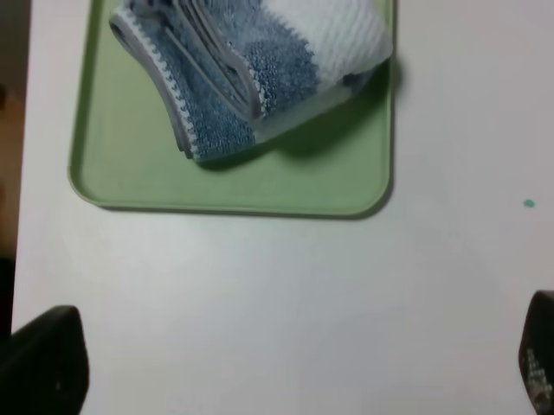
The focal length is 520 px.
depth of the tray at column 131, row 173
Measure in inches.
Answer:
17.0in or so.
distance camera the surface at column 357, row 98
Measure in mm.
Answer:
I'd estimate 432mm.
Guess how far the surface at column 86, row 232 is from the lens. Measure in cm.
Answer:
That's 42.9cm.
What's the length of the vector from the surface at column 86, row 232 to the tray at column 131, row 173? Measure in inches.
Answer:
Around 2.3in, point to point.
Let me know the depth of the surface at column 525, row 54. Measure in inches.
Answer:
That's 17.0in.
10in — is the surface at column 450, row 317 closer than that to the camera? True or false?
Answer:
False
